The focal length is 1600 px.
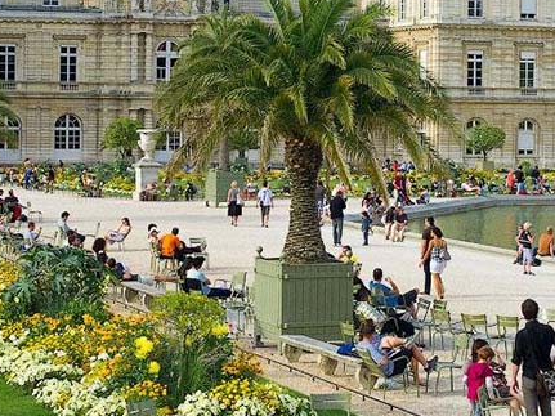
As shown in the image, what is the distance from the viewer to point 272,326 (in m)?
21.2

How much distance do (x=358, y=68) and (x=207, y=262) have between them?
1020cm

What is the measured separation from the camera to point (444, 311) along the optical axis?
22.1 m

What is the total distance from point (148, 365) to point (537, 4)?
2288 inches

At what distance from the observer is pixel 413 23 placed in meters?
70.9

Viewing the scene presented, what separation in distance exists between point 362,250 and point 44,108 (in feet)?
115

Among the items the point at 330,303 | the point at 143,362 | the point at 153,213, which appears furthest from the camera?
the point at 153,213

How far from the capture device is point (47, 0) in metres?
72.5

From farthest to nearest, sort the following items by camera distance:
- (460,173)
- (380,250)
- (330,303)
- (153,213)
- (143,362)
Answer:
(460,173), (153,213), (380,250), (330,303), (143,362)

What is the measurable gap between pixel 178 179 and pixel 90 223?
12.3m

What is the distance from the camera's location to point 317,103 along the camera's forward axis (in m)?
21.7

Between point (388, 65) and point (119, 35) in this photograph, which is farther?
point (119, 35)

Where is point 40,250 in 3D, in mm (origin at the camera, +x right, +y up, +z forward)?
(-3008, -539, 20347)

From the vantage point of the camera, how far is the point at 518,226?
45.1 meters

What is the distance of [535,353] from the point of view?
599 inches

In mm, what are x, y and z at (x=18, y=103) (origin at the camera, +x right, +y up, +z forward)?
(-10980, 4421, 67745)

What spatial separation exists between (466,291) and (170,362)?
40.7ft

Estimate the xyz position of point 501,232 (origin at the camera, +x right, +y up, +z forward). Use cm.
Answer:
(602, -65, 4320)

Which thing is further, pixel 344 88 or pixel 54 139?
pixel 54 139

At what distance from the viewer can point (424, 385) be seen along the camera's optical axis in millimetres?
18511

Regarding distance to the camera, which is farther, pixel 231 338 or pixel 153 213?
pixel 153 213

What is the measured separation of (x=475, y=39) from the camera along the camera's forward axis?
70.6 m

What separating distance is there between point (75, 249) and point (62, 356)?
3.45 m
